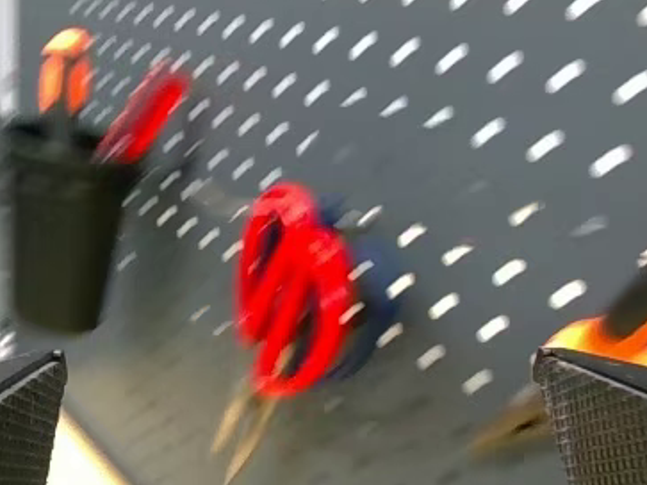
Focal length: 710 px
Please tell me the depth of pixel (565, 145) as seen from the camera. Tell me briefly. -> Along the camera's viewing axis, pixel (565, 145) is 24.0cm out.
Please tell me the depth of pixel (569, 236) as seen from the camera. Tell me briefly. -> Along the camera's viewing axis, pixel (569, 236) is 24.1cm out.
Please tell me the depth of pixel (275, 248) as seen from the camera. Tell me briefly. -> Along the camera's viewing axis, pixel (275, 248) is 30.9cm out.
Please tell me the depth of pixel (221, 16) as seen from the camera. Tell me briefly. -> Along the camera's viewing axis, pixel (221, 16) is 36.7cm out.
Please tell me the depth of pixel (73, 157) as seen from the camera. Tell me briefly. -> Along the camera's viewing axis, pixel (73, 157) is 37.8cm out.
